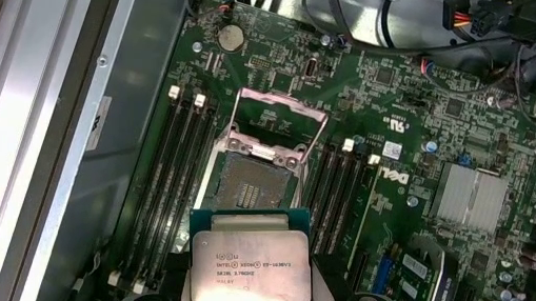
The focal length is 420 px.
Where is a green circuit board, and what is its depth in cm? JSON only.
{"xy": [386, 112], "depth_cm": 32.2}
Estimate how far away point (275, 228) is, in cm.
15.3
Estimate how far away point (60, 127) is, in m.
0.181
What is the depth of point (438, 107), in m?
0.321
